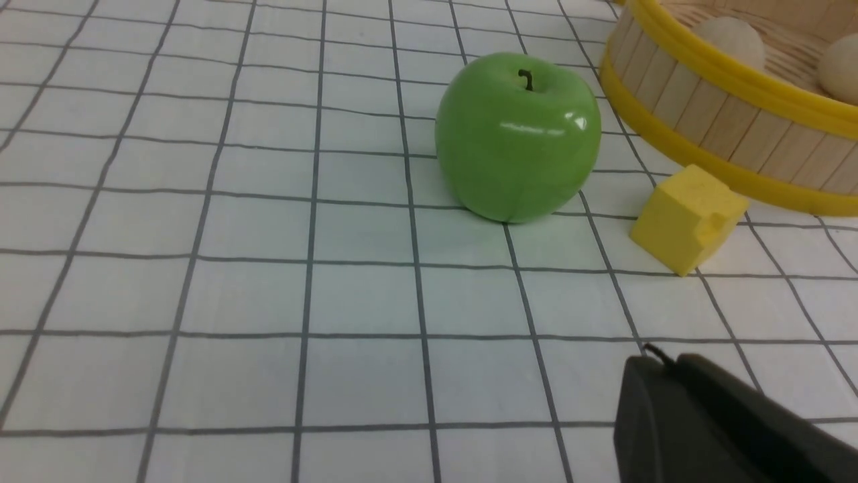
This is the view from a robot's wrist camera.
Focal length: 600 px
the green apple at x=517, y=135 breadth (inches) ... 3.0
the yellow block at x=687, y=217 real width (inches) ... 1.6
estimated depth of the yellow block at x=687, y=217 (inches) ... 11.1
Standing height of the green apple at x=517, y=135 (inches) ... 2.7
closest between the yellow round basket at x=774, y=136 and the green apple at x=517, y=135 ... green apple
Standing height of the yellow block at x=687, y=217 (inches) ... 1.4
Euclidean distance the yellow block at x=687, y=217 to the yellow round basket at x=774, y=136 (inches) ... 3.7
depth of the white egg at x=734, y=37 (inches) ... 14.3
